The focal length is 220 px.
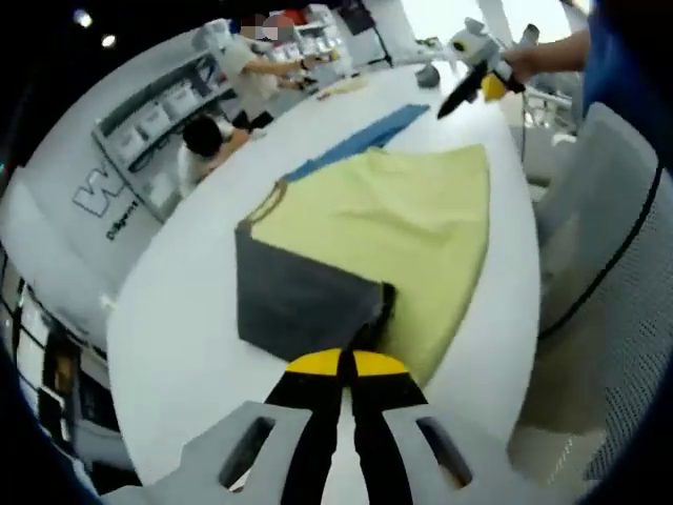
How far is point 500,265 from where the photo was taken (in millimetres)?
189

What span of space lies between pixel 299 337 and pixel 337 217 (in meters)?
0.179

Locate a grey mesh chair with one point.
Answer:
(619, 263)

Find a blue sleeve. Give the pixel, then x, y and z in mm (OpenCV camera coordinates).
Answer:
[363,137], at (51, -276, 480)

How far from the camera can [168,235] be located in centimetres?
65.8

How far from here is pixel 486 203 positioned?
0.238 m

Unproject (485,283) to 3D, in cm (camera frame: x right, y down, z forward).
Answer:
(14.0, 2.9, 18.6)

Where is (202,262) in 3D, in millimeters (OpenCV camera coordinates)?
(-295, 19, 407)

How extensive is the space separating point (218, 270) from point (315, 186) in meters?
0.239

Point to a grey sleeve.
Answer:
(300, 301)

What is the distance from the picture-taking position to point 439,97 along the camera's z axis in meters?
0.546

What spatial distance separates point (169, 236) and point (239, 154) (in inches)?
20.81

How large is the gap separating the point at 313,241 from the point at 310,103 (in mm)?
1239

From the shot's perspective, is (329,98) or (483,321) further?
(329,98)

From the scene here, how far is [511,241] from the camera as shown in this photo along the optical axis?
7.77 inches

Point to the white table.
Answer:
[178, 316]

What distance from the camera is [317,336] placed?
0.217m

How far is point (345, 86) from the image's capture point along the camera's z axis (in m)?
1.132

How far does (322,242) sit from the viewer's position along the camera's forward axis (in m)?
0.303

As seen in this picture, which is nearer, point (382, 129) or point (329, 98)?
point (382, 129)

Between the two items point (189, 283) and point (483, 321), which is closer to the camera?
point (483, 321)
